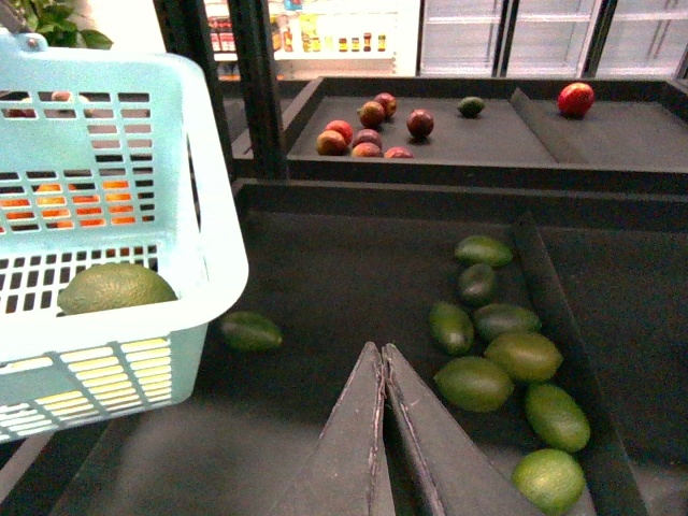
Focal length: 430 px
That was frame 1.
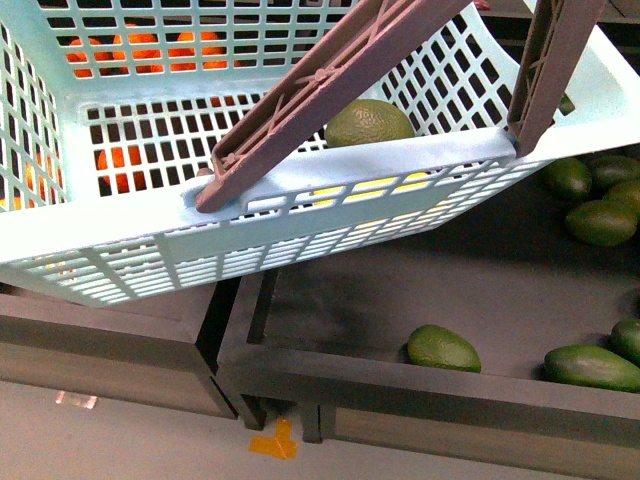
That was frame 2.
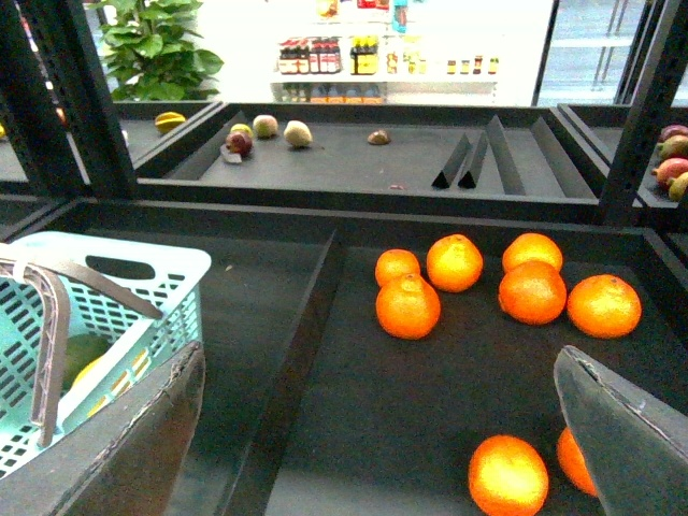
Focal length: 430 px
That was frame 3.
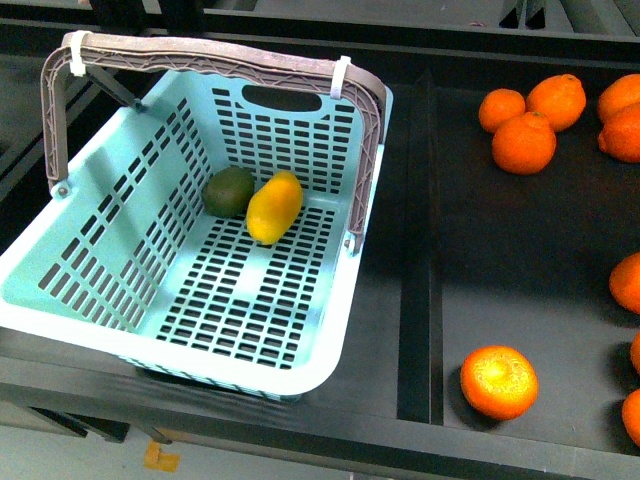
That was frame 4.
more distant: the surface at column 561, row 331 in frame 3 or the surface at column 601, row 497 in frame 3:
surface at column 561, row 331 in frame 3
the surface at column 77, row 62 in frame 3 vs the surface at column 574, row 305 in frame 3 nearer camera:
surface at column 574, row 305 in frame 3
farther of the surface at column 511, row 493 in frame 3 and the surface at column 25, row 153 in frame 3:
surface at column 25, row 153 in frame 3
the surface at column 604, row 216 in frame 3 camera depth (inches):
31.6
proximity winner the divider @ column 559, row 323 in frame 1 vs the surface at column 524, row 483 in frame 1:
surface at column 524, row 483 in frame 1
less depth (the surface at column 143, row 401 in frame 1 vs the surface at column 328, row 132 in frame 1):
surface at column 143, row 401 in frame 1
